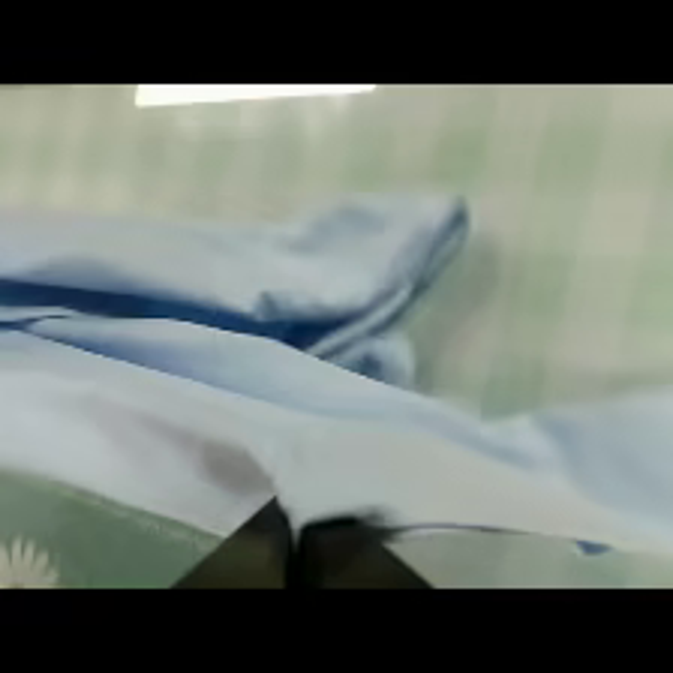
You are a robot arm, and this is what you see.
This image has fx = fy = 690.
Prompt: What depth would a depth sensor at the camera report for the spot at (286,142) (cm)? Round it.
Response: Approx. 53 cm

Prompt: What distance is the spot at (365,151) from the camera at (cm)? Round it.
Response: Approx. 50 cm

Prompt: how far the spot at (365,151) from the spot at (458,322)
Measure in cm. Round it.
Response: Approx. 15 cm

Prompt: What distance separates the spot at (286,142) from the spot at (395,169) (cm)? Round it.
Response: Approx. 9 cm

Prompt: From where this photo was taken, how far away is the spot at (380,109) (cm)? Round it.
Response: Approx. 51 cm

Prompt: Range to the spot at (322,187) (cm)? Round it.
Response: Approx. 51 cm

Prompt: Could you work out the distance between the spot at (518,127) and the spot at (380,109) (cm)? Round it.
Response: Approx. 10 cm

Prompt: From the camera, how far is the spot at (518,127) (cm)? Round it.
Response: Approx. 46 cm

